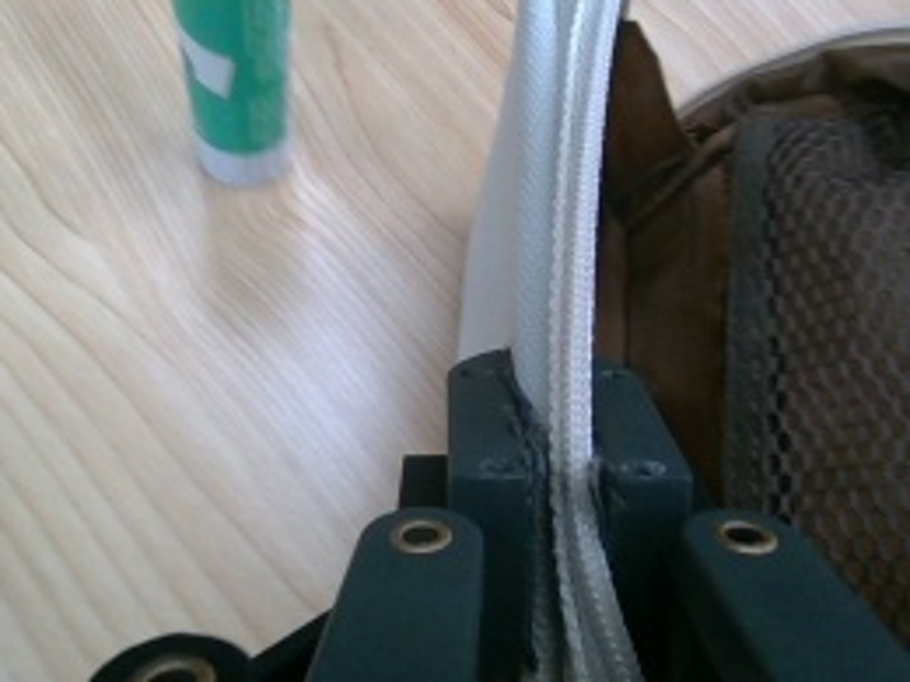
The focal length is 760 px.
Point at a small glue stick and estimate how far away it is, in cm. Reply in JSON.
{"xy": [232, 127], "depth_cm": 18.6}
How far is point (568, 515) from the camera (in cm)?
8.3
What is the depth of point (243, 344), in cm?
19.1
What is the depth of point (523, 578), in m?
0.079
